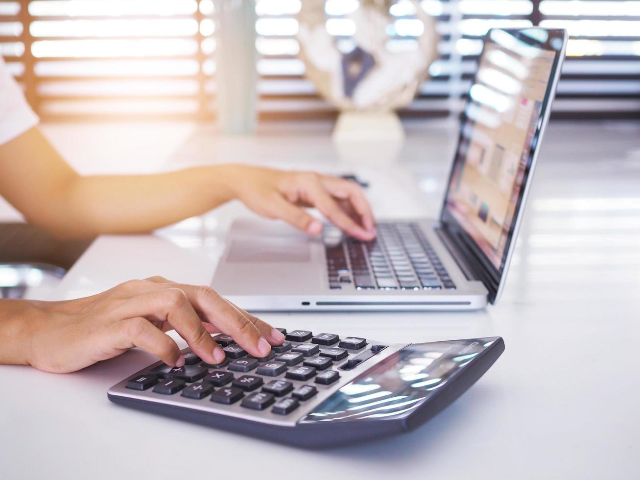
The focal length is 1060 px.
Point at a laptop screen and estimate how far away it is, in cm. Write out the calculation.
Location: (500, 139)
Edge pixels: (475, 252), (525, 30)
Size in pixels = √((525 - 475)² + (252 - 30)²) = 228 px
Physical size ≈ 16.7 cm
Distance = focal length · physical size / size in pixels = 1060 · 16.7 / 228 = 77.6 cm
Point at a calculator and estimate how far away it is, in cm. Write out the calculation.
Location: (312, 386)
Edge pixels: (110, 398), (494, 360)
Size in pixels = √((494 - 110)² + (398 - 360)²) = 386 px
Physical size ≈ 20.2 cm
Distance = focal length · physical size / size in pixels = 1060 · 20.2 / 386 = 55.5 cm
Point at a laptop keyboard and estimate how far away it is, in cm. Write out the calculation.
Location: (385, 261)
Edge pixels: (327, 256), (443, 266)
Size in pixels = √((443 - 327)² + (266 - 256)²) = 116 px
Physical size ≈ 8.6 cm
Distance = focal length · physical size / size in pixels = 1060 · 8.6 / 116 = 78.6 cm
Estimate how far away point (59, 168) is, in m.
0.936
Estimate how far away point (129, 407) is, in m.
0.569
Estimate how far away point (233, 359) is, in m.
0.591
